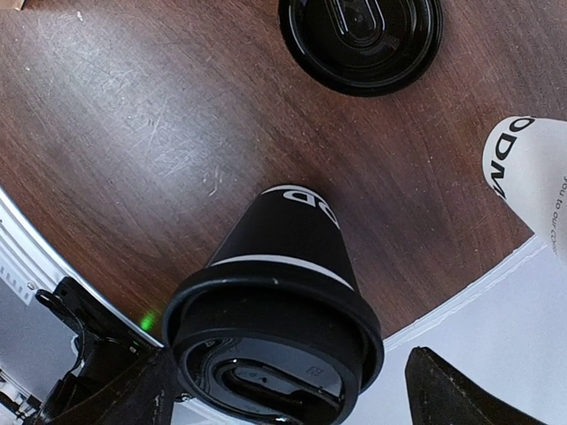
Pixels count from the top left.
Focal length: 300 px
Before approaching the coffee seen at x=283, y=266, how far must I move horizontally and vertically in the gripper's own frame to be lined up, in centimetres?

left: 0.3, up: 3.2

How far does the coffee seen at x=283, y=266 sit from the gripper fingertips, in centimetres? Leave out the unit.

3.7

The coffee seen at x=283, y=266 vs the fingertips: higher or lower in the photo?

higher

